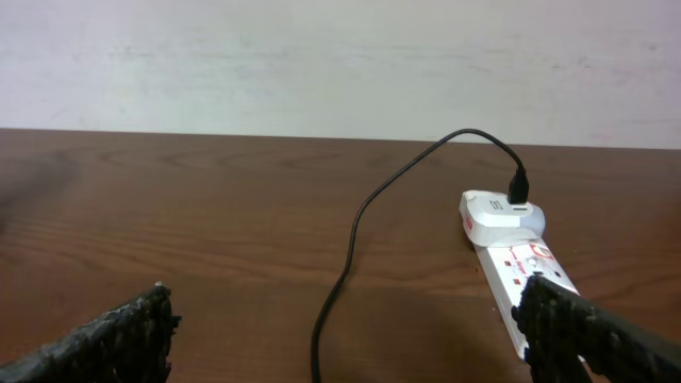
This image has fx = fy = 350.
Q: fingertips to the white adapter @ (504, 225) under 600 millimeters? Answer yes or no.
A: Yes.
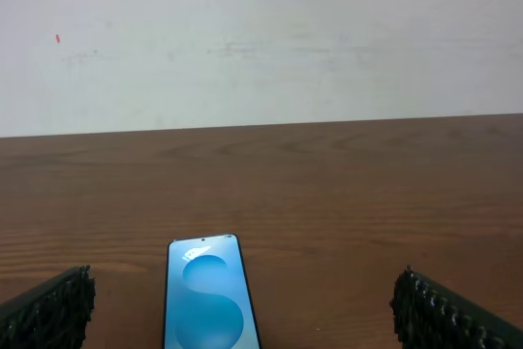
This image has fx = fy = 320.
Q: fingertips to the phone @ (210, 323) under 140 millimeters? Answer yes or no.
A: No.
